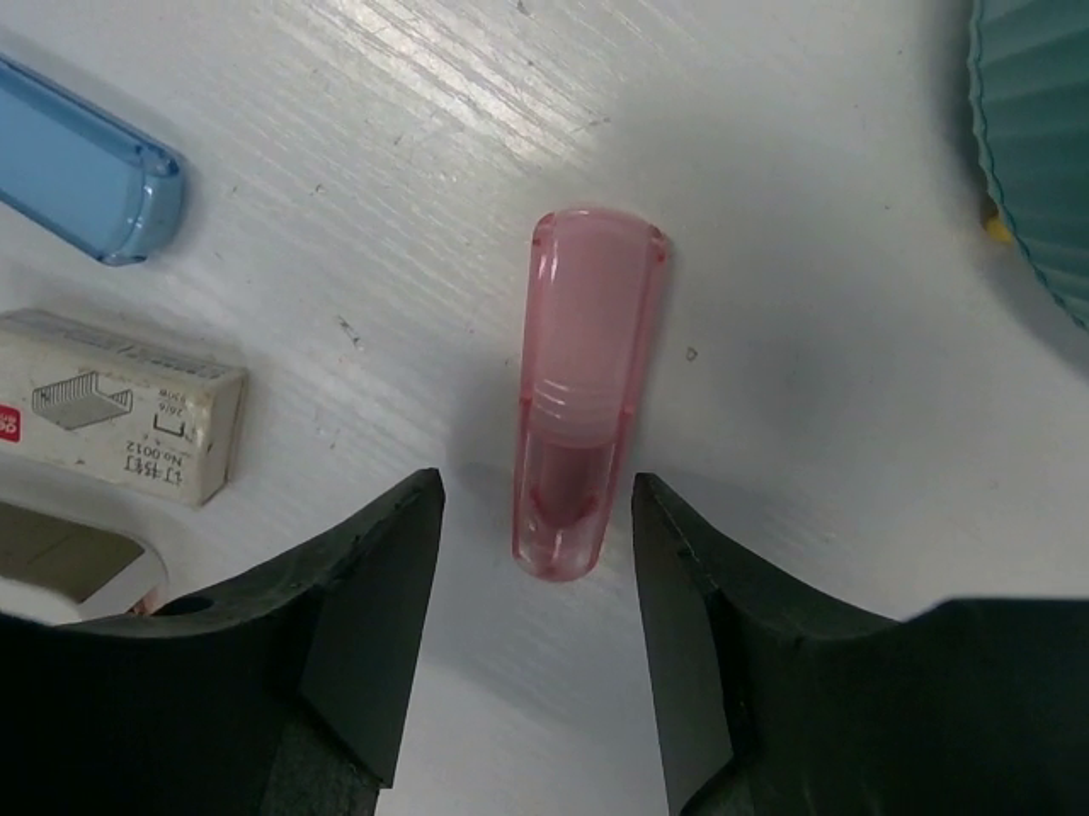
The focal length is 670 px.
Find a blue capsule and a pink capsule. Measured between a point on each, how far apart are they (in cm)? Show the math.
Blue capsule: at (85, 170), depth ≈ 13.2 cm
Pink capsule: at (584, 391), depth ≈ 14.7 cm
Offset in the image plane ≈ 11.0 cm
Depth offset = 14.7 - 13.2 = 1.5 cm
Distance = sqrt(offset in the image plane^2 + depth offset^2) = sqrt(11.0^2 + 1.5^2) = 11.1 cm
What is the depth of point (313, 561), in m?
0.093
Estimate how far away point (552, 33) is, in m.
0.131
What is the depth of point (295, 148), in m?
0.140
